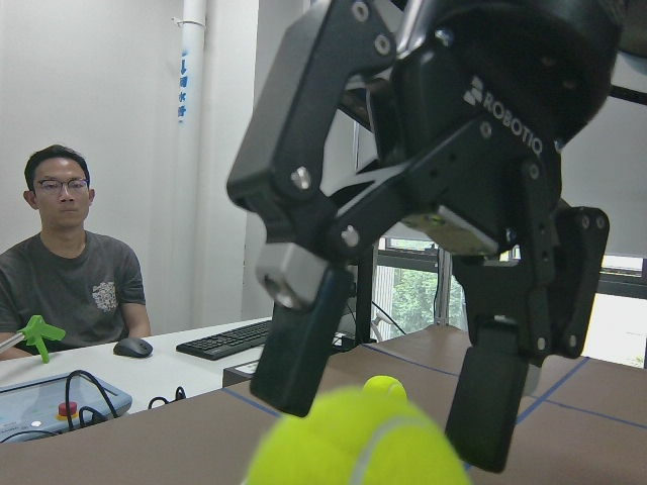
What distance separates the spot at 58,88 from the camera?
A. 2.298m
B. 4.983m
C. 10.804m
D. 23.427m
A.
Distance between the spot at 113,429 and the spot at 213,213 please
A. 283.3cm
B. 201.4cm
B.
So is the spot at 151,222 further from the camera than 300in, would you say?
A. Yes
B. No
B.
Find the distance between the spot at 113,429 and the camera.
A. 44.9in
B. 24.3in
B.
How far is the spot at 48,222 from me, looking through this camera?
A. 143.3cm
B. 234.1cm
A.
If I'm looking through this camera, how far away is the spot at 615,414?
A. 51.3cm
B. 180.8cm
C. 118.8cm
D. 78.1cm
D.
